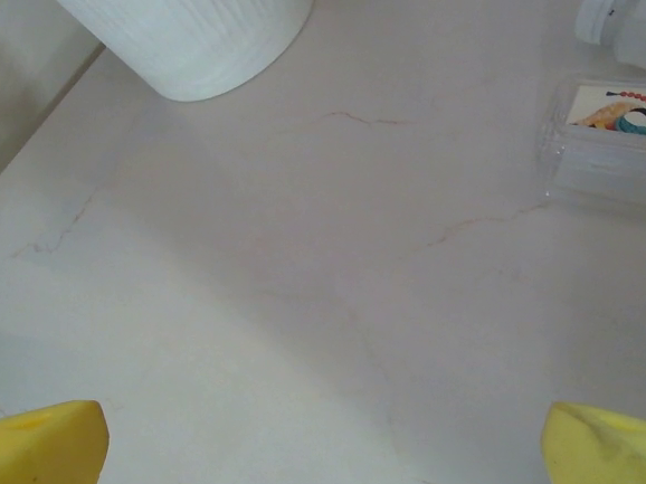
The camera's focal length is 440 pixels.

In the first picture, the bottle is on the right.
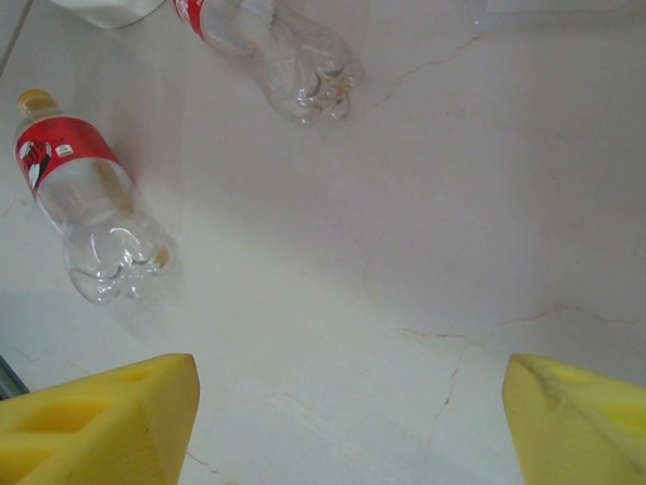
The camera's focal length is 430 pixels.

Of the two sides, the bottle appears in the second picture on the left.
